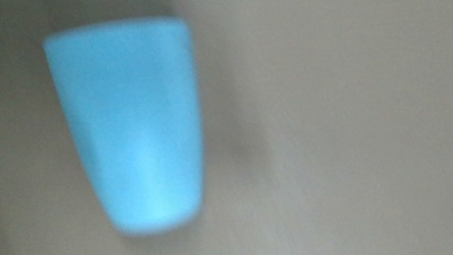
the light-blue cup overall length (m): 0.108
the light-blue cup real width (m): 0.065
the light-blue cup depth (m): 0.203
